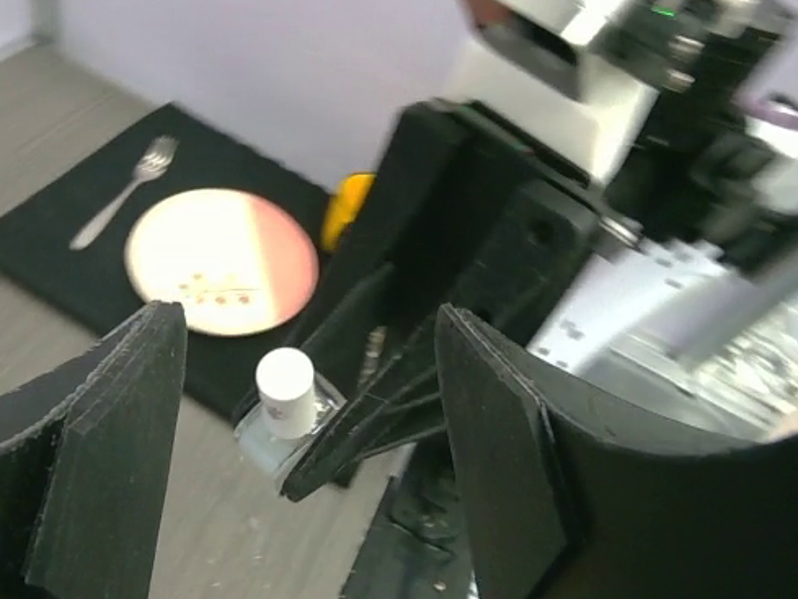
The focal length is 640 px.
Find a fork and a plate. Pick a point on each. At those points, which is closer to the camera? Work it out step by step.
Fork: pixel (159, 154), depth ≈ 81.5 cm
Plate: pixel (221, 252), depth ≈ 73.2 cm
Compare the depths: 73.2 < 81.5
Closer: plate
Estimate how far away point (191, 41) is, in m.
0.861
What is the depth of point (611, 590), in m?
0.066
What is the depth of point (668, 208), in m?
0.292
